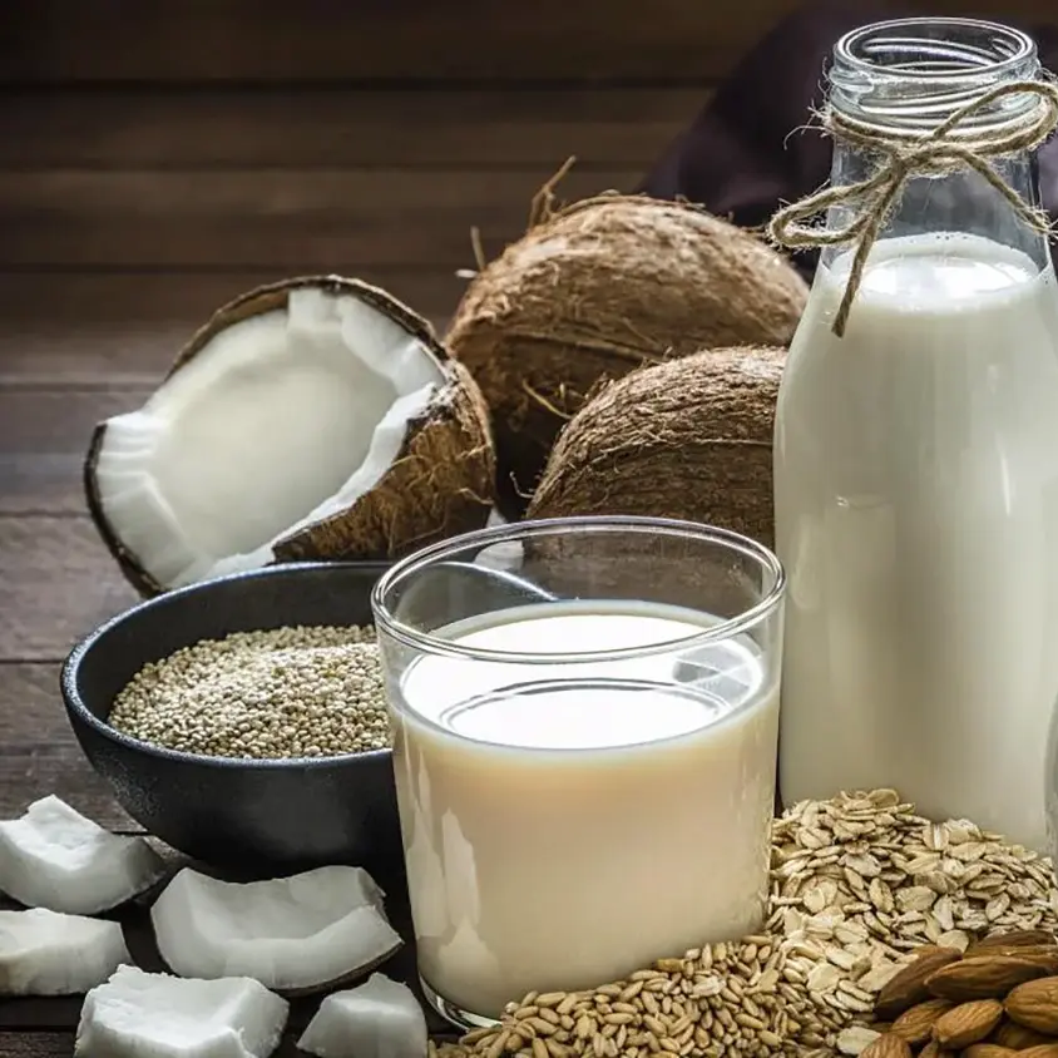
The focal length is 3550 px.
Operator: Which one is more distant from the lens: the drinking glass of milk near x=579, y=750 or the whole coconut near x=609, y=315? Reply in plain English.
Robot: Of the pair the drinking glass of milk near x=579, y=750 and the whole coconut near x=609, y=315, the one farther out is the whole coconut.
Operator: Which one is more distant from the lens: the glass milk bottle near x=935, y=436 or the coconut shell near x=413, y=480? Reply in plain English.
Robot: Of the pair the glass milk bottle near x=935, y=436 and the coconut shell near x=413, y=480, the one farther out is the coconut shell.
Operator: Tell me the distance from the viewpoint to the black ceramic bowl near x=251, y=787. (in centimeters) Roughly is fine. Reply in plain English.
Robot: The range from the camera to the black ceramic bowl near x=251, y=787 is 91 centimeters.
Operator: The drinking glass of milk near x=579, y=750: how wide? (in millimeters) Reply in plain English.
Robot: The span of the drinking glass of milk near x=579, y=750 from edge to edge is 95 millimeters.
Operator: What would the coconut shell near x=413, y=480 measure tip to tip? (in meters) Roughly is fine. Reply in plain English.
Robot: Along its longest axis, the coconut shell near x=413, y=480 measures 0.13 meters.
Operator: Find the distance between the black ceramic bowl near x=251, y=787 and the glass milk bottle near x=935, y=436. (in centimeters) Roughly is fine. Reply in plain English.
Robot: The direct distance between the black ceramic bowl near x=251, y=787 and the glass milk bottle near x=935, y=436 works out to 20 centimeters.
